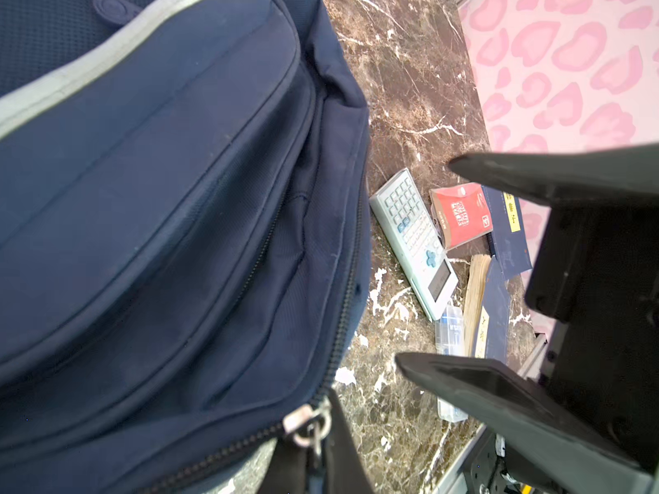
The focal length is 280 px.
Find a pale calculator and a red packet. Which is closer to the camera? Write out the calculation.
Pale calculator: at (414, 244), depth ≈ 32.9 cm
Red packet: at (462, 214), depth ≈ 43.5 cm
Comparison: 32.9 < 43.5
Closer: pale calculator
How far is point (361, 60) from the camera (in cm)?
35.0
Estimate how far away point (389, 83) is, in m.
0.380
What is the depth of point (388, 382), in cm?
28.9
